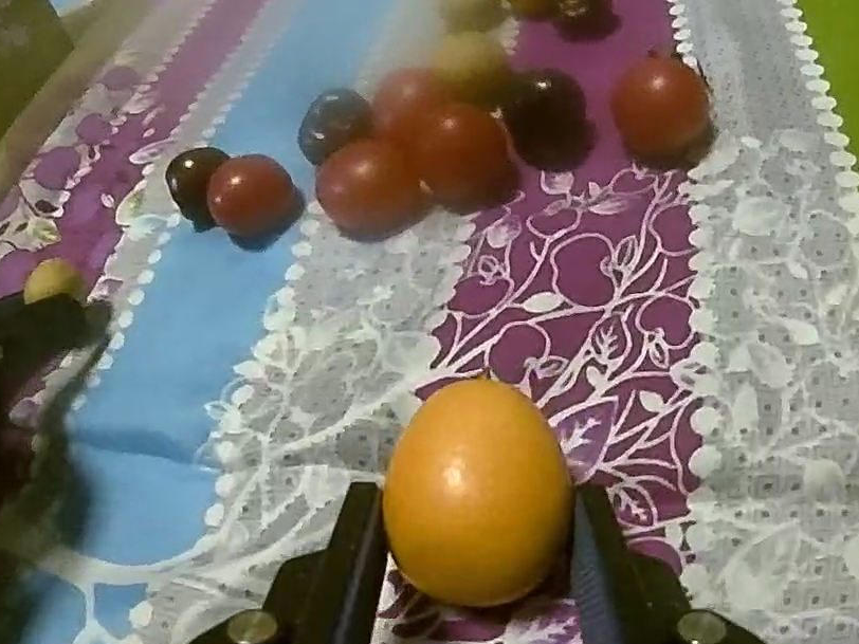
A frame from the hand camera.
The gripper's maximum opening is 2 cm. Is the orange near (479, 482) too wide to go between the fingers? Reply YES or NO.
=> YES
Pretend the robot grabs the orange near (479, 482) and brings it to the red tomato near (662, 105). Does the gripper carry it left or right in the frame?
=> Right
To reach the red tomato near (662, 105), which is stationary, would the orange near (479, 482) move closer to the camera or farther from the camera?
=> Farther
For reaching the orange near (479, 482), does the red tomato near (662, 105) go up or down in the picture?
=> Down
